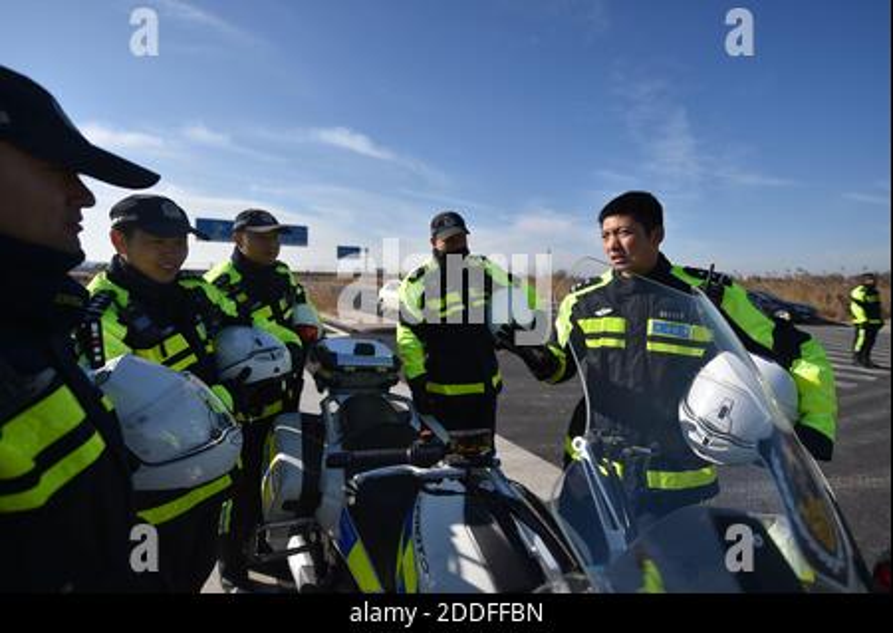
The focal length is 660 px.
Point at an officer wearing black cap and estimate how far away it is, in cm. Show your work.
Location: (171, 342)
Edge pixels: (143, 195), (195, 592)
Apparent size = √((195 − 143)² + (592 − 195)²) = 400 px
Real size ≈ 113.5 cm
Distance from the camera = focal length × real size ÷ apparent size = 660 × 113.5 ÷ 400 = 187.3 cm
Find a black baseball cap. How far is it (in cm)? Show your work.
Location: (153, 217)
Edge pixels: (112, 207), (207, 237)
Apparent size = √((207 − 112)² + (237 − 207)²) = 100 px
Real size ≈ 28.6 cm
Distance from the camera = focal length × real size ÷ apparent size = 660 × 28.6 ÷ 100 = 188.8 cm
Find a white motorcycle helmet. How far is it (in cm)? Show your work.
Location: (169, 423)
Edge pixels: (110, 362), (221, 475)
Apparent size = √((221 − 110)² + (475 − 362)²) = 158 px
Real size ≈ 32.9 cm
Distance from the camera = focal length × real size ÷ apparent size = 660 × 32.9 ÷ 158 = 137.4 cm
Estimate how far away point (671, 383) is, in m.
1.361
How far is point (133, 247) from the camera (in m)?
1.884
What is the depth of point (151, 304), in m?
1.901
